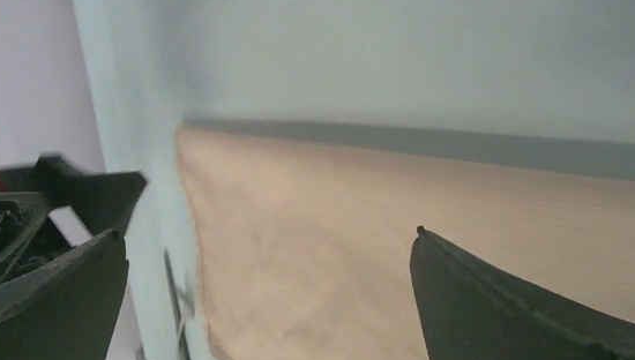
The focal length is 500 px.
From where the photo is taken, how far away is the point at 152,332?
776mm

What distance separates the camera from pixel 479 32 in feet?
0.65

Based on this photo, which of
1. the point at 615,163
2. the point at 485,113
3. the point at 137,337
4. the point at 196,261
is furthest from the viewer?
the point at 137,337

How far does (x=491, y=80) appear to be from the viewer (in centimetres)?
19.7

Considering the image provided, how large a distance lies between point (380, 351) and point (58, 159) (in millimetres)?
314

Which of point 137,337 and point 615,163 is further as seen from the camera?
point 137,337

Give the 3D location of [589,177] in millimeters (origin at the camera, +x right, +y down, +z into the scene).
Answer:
(90, -1, 174)

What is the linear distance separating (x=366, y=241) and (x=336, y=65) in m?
0.10

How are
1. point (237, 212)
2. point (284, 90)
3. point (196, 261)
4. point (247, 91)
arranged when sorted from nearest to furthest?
1. point (284, 90)
2. point (247, 91)
3. point (237, 212)
4. point (196, 261)

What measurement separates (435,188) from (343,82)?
7.9cm

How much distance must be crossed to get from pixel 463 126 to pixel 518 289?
0.394 ft

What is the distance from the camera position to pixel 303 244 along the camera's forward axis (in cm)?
33.5

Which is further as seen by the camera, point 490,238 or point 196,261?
point 196,261

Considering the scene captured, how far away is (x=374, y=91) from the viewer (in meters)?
0.25

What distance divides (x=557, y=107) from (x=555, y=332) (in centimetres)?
12.0

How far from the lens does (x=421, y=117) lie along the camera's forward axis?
0.23 m

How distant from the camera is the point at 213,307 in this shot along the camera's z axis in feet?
1.68

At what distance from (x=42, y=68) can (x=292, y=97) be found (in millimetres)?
705

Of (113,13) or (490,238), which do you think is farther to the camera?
(113,13)

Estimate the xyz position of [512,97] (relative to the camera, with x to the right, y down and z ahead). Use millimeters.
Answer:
(72, -31, 192)

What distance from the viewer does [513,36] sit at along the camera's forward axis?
18.6cm

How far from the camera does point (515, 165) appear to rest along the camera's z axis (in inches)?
7.71

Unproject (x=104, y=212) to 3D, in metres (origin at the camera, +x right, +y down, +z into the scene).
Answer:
(-0.171, 0.026, 0.386)
